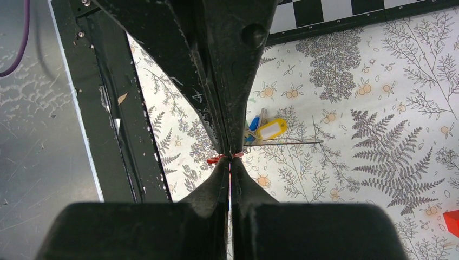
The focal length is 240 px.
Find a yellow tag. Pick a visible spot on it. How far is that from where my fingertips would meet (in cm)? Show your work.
Where the fingertips would meet: pixel (230, 161), depth ≈ 14.9 cm
Yellow tag: pixel (271, 130), depth ≈ 34.1 cm
Ahead = object depth - fingertip depth = 34.1 - 14.9 = 19.2 cm
Right of the fingertips ≈ 5.9 cm
Down from the fingertips ≈ -2.2 cm
Straight-line distance = √(ahead² + right² + down²) = √(19.2² + 5.9² + (-2.2)²) = 20.2 cm
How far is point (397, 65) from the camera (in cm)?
30.8
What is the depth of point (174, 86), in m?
0.37
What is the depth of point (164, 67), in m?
0.08
